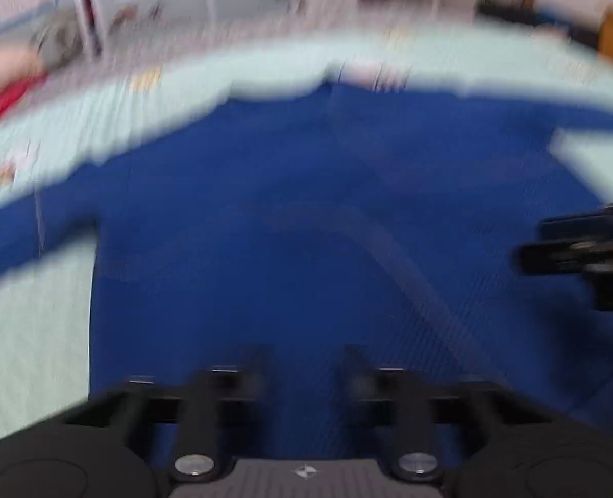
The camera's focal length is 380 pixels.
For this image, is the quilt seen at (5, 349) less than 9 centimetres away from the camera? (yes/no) No
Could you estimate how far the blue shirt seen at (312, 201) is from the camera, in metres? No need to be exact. 0.31 metres
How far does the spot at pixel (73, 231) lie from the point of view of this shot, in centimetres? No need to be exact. 30 centimetres
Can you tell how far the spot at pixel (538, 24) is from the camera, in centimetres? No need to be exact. 172 centimetres
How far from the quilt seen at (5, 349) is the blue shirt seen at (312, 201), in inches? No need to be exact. 10 inches
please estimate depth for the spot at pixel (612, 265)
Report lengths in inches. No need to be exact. 5 inches
